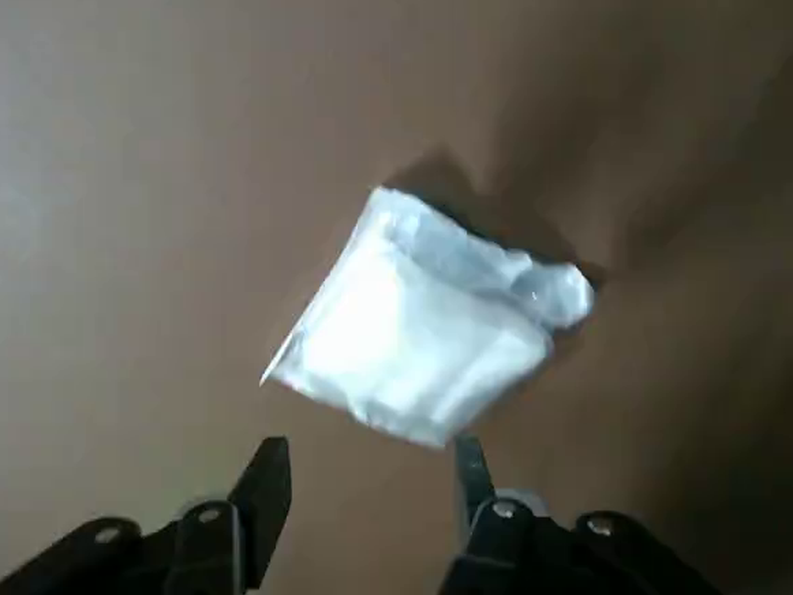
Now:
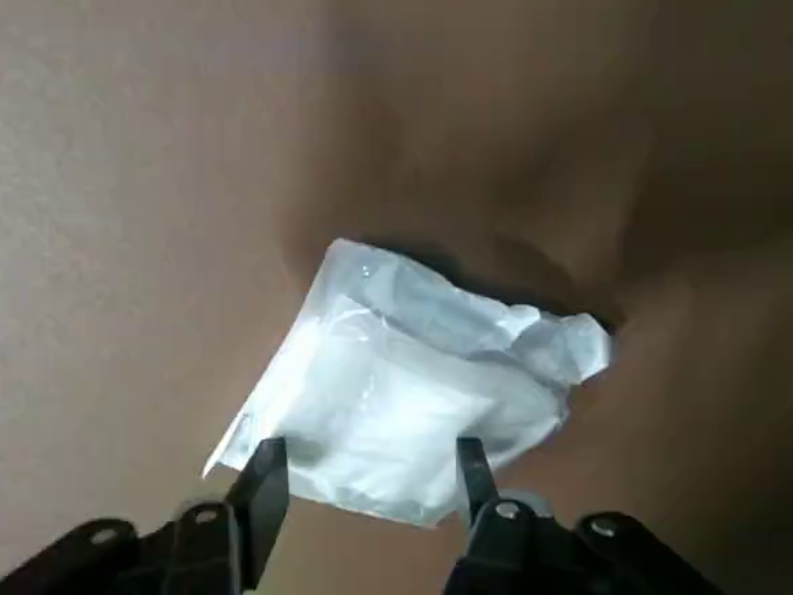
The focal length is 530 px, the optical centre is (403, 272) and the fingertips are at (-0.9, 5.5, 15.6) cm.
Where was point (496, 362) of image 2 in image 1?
[495, 299]
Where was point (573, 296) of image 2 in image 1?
[565, 254]
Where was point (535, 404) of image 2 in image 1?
[526, 339]
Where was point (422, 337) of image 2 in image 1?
[438, 274]
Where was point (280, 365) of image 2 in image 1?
[327, 290]
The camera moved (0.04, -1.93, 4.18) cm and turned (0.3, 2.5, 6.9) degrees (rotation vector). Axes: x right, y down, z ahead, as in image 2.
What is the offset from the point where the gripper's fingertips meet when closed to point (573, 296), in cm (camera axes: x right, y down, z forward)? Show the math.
Same point in image 1: (565, 254)
Lens distortion: small
Without the rotation = (565, 254) rotated by (-0.3, -2.5, -6.9) degrees = (537, 239)
Disparity in y = 239 - 296 = -57 px
Pixels from centre = 239 - 272 = -33 px
Depth = (focal length · move down - pixels from centre · move ahead) / disparity = (530 · (-1.93) - (-33) · 4.18) / (-57) = (-1022.9 - (-137.94)) / (-57) = -884.96 / (-57) = 15.5 cm
Right of the camera = (x - centre x) · depth / focal length = (573 - 403) · 15.5 / 530 = 5.0 cm
Down from the camera = (y - centre y) · depth / focal length = (296 - 272) · 15.5 / 530 = 0.7 cm
From the fingertips = (right, down, depth) - fingertips = (5.0, 0.7, 15.5) - (-0.9, 5.5, 15.6) = (5.9, -4.8, -0.1) cm
Is that point where the fingertips would close? no
